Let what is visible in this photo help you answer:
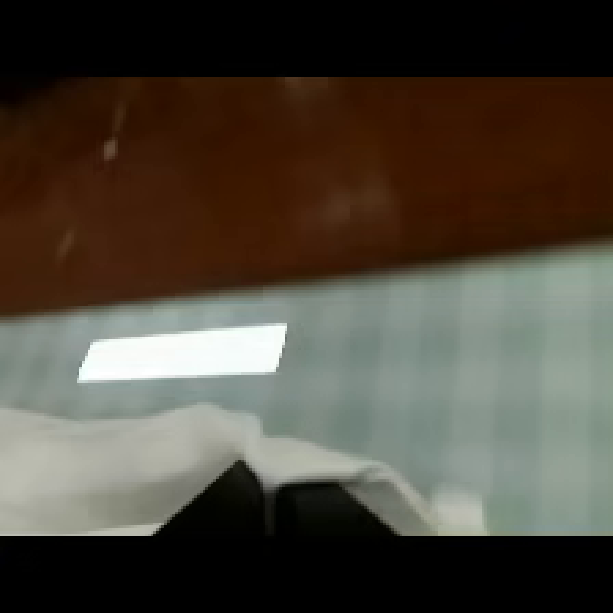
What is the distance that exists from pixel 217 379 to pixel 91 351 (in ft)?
0.681

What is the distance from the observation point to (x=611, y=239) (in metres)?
0.607

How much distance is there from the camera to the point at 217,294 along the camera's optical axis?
30.85 inches

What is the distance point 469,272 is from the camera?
0.650 metres

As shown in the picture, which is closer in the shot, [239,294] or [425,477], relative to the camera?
[425,477]

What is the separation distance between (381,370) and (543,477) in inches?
7.05

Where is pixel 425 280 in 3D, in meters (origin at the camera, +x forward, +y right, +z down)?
(0.661, 0.168, -0.064)

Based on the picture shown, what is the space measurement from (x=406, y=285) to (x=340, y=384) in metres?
0.128

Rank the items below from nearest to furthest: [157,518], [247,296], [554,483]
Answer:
[157,518]
[554,483]
[247,296]

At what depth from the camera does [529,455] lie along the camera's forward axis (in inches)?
21.04

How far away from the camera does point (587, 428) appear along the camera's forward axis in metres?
0.527

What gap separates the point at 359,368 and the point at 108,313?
0.377 metres

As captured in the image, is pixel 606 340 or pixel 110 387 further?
pixel 110 387

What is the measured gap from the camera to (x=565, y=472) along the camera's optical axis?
0.517 metres

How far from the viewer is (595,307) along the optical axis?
1.853ft

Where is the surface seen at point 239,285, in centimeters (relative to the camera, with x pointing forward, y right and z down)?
(77.5, -3.3, -6.8)

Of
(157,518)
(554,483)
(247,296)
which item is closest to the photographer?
(157,518)

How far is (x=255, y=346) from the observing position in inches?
28.21

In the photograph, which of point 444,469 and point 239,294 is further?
point 239,294

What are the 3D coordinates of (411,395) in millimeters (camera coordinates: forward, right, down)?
(606, 141, 53)

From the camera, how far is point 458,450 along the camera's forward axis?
560mm

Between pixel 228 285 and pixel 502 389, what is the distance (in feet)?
1.163

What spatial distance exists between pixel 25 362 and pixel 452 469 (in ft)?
1.943
